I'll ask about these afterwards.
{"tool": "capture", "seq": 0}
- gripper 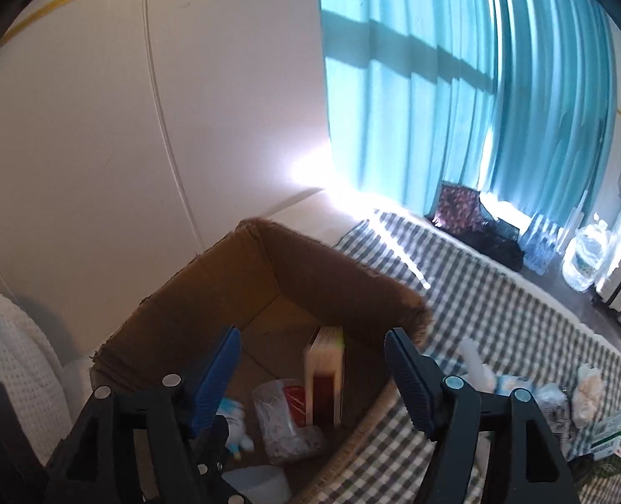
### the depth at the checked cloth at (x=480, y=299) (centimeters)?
31.6

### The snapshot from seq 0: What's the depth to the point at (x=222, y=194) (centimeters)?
42.5

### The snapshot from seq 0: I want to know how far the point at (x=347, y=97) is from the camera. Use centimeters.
61.2

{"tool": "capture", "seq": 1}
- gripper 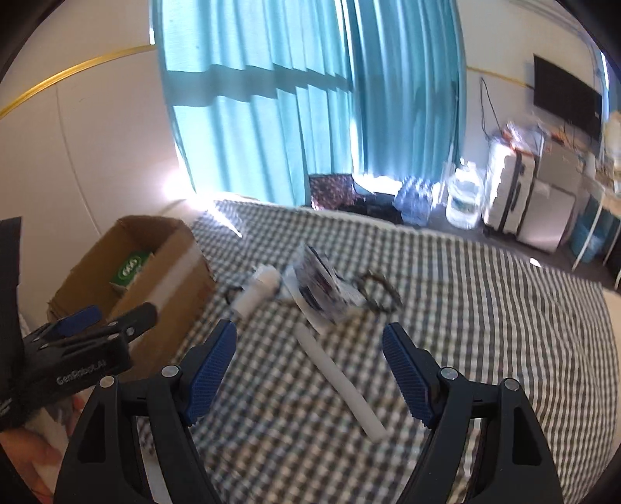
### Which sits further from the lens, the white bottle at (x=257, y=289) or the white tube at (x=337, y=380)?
white bottle

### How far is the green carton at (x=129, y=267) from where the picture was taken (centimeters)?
35.8

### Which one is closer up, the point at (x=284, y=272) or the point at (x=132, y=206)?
point at (x=284, y=272)

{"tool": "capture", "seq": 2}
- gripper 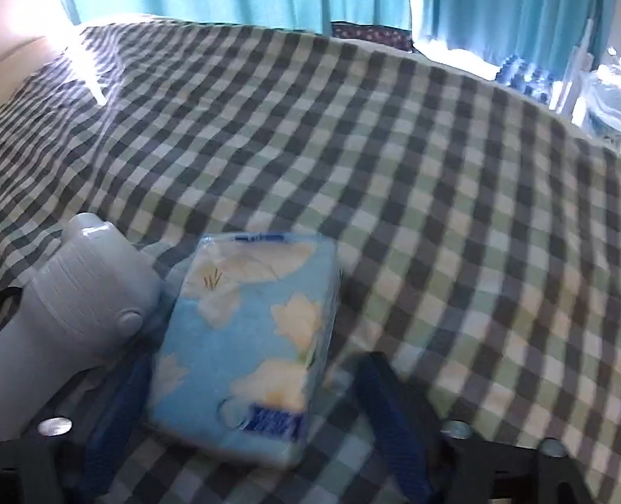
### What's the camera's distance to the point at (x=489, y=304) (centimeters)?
11.6

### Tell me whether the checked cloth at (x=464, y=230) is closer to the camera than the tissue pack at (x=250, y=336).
no

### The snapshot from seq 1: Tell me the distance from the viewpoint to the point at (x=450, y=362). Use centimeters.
25.4

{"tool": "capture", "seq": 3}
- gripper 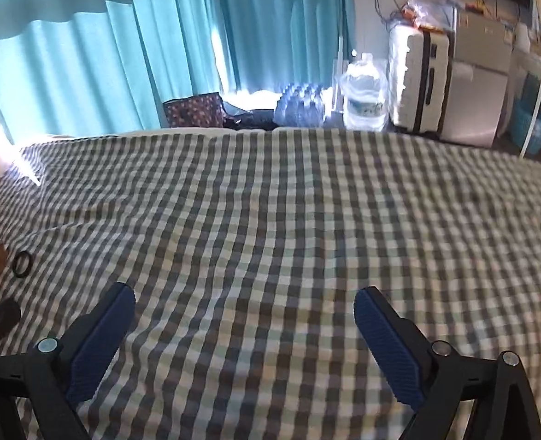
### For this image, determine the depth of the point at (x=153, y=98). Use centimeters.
116.6

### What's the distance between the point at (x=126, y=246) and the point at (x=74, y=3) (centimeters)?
96.6

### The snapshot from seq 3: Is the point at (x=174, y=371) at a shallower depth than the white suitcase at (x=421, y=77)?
yes

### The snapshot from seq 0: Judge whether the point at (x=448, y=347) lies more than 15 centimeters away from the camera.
yes

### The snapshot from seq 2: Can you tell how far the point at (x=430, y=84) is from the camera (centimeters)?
17.7

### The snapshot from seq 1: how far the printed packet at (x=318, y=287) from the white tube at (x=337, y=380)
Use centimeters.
13.0

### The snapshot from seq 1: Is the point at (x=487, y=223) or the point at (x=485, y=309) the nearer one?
point at (x=485, y=309)

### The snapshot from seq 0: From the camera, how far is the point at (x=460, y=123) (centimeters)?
112.4

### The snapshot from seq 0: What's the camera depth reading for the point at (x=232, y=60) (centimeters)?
30.9

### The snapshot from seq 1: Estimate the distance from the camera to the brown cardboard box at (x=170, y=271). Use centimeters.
29.1

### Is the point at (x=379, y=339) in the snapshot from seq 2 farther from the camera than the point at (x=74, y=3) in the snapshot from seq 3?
no

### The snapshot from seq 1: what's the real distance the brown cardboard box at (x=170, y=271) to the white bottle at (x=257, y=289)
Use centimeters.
13.7

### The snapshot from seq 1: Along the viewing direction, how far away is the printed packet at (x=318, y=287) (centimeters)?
33.1

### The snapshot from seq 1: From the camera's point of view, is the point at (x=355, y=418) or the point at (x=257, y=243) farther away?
point at (x=257, y=243)

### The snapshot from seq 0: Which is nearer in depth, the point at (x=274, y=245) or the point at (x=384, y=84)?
point at (x=274, y=245)

